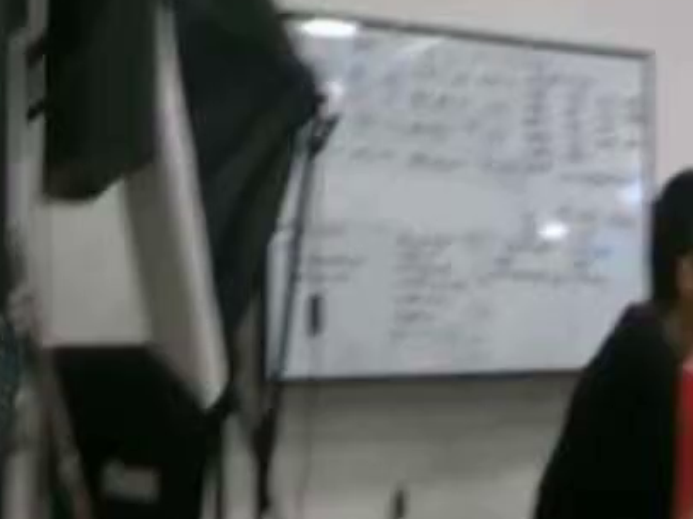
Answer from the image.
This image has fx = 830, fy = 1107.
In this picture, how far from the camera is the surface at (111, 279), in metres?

About 2.584 metres

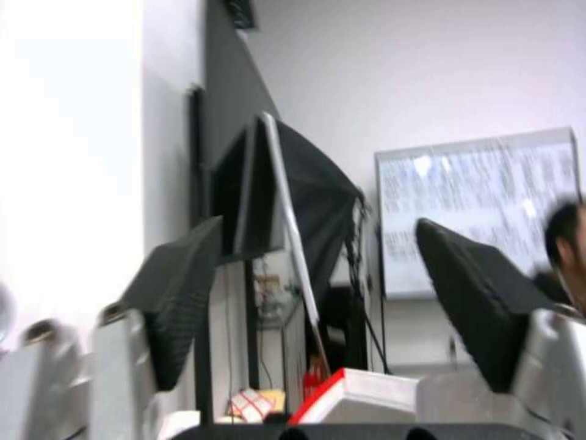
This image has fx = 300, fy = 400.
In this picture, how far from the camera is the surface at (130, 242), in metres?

About 0.766 metres

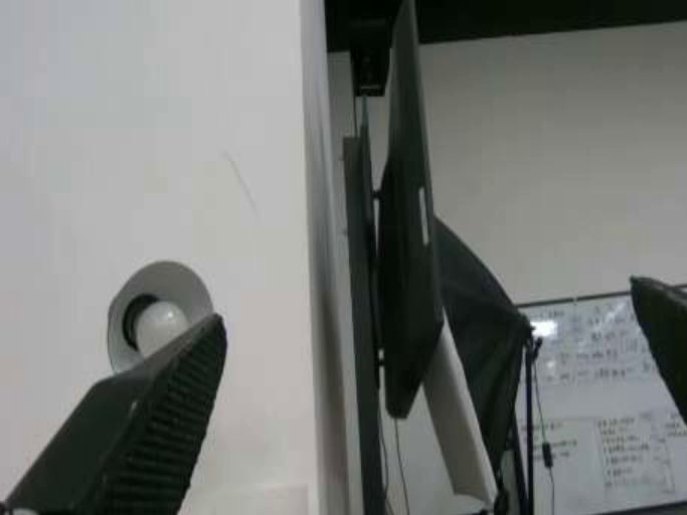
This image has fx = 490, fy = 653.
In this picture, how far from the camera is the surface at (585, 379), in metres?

About 2.527 metres

